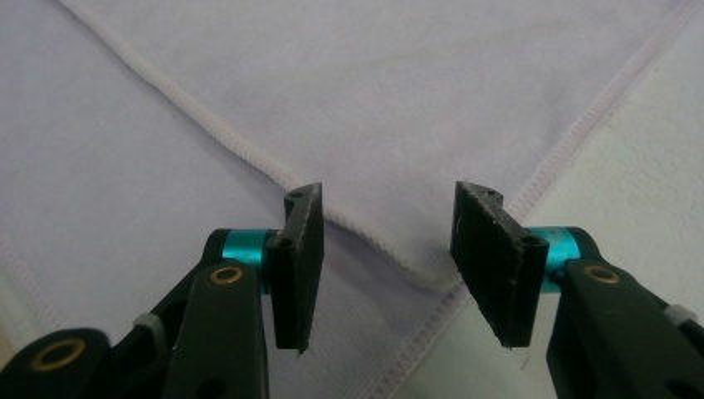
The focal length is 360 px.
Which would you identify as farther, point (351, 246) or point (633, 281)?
point (351, 246)

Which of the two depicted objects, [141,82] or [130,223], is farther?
[141,82]

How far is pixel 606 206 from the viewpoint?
0.125 meters

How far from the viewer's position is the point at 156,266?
0.117 meters

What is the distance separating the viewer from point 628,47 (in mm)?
164

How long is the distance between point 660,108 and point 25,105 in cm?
26.6

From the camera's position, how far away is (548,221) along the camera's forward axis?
122 millimetres

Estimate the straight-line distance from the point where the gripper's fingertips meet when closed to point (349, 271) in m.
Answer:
0.019

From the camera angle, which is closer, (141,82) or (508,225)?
(508,225)

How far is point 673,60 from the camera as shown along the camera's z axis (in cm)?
16.0

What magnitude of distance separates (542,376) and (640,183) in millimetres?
80

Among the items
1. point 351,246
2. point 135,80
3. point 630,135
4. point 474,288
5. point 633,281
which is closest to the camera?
point 633,281

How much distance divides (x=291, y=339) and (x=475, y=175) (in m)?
0.091

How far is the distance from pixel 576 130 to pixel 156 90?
176 millimetres

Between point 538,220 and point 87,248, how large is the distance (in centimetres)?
15.3

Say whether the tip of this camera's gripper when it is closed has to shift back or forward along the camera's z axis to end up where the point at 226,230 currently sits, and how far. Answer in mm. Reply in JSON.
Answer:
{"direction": "back", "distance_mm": 30}

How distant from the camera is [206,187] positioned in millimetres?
131

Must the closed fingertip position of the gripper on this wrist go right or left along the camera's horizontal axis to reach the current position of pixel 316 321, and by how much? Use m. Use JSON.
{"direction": "left", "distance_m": 0.019}

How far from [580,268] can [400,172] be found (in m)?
0.075

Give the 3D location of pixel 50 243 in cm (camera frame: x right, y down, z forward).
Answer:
(-10.2, 1.5, 12.2)

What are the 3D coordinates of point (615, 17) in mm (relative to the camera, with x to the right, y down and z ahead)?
(129, -89, 175)

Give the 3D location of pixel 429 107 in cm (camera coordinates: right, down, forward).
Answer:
(3.2, -3.8, 14.9)

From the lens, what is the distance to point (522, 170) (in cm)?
13.3

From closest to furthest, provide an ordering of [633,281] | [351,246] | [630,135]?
[633,281]
[351,246]
[630,135]

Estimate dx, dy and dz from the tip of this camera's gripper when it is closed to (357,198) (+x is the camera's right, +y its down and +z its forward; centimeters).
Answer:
(-0.7, -0.7, 1.6)

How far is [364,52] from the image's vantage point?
0.167 meters

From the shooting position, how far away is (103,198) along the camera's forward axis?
130 millimetres
